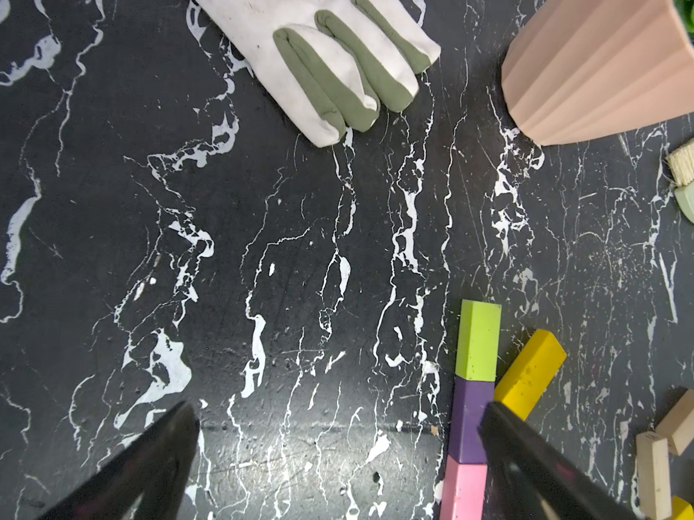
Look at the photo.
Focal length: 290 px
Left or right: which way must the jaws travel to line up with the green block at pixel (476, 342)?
right
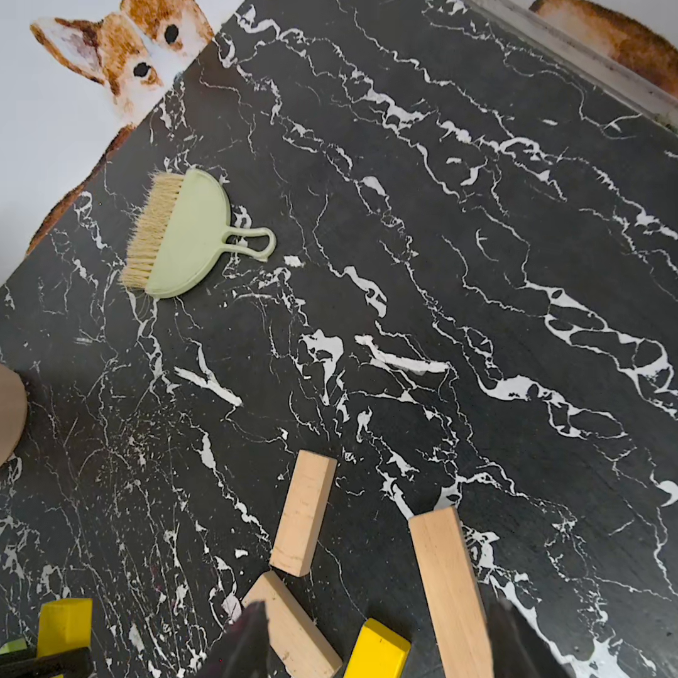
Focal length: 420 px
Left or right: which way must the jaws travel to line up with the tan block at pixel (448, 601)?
right
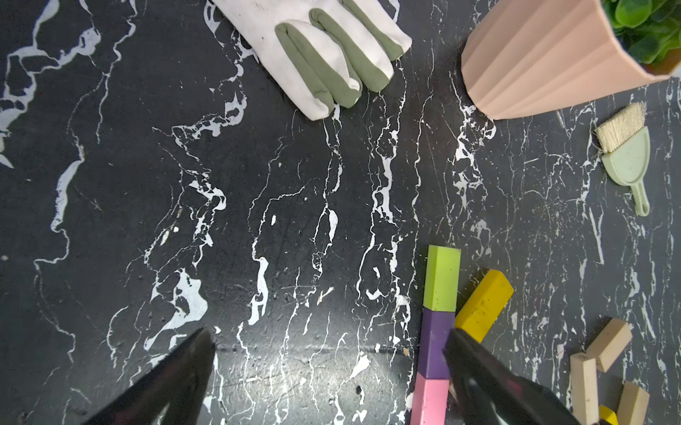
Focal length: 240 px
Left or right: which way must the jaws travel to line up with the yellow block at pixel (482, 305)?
right
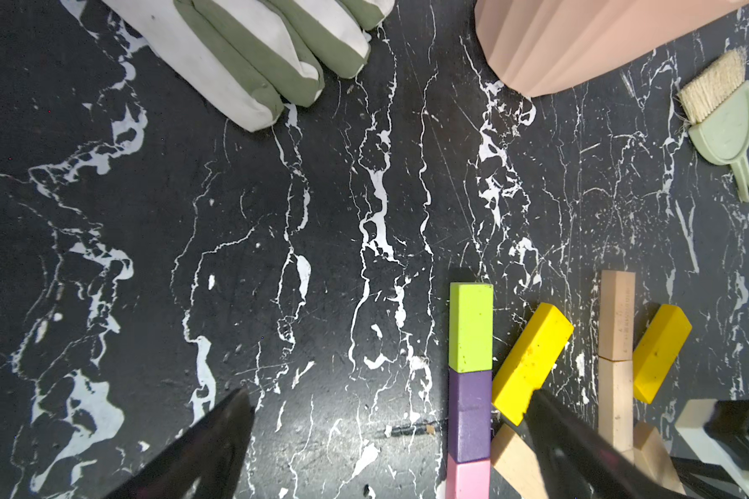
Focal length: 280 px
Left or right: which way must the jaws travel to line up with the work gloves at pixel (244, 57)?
left
